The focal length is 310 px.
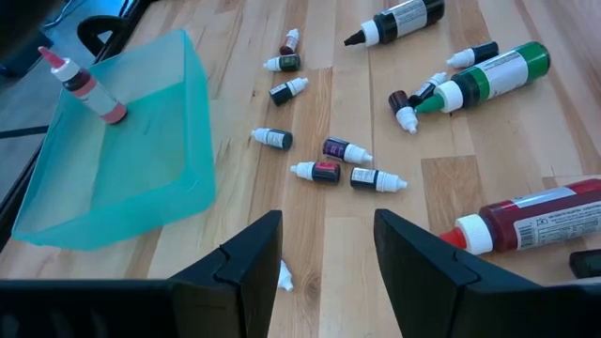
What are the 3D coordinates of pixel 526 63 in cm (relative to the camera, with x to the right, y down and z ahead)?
(20.0, -9.7, 26.9)

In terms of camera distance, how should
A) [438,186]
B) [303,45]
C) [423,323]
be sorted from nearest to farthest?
1. [423,323]
2. [438,186]
3. [303,45]

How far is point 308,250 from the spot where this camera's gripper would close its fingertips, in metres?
0.164

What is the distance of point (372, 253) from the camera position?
0.819ft

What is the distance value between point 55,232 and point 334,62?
0.348m

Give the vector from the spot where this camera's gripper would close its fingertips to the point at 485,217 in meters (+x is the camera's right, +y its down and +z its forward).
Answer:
(0.120, 0.013, 0.105)

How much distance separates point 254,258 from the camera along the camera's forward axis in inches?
2.73

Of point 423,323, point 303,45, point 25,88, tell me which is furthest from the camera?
point 25,88

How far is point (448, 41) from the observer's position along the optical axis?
349 millimetres

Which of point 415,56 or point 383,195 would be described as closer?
point 383,195

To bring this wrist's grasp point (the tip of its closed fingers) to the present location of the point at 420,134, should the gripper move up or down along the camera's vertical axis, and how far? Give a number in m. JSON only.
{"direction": "up", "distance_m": 0.055}

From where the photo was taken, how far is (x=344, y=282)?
9.60 inches

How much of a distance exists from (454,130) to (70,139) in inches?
18.16

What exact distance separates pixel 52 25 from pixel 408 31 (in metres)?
3.729

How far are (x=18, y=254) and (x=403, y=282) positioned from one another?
462 millimetres

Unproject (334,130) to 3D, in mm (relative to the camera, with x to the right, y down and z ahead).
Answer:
(35, -44, 326)

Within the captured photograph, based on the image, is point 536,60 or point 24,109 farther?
point 24,109

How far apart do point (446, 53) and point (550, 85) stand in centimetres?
10.5

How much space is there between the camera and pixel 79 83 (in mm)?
379

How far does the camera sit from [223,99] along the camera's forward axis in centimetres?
40.2

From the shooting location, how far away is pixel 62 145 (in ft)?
1.233

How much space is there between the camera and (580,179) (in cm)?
23.5

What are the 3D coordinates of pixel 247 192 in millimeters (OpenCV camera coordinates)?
(-57, 21, 316)

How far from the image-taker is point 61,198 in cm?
34.6

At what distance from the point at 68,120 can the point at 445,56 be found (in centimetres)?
47.8

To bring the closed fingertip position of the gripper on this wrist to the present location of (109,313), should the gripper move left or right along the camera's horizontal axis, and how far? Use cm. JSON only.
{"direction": "left", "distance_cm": 3.3}

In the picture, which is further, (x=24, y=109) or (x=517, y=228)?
(x=24, y=109)
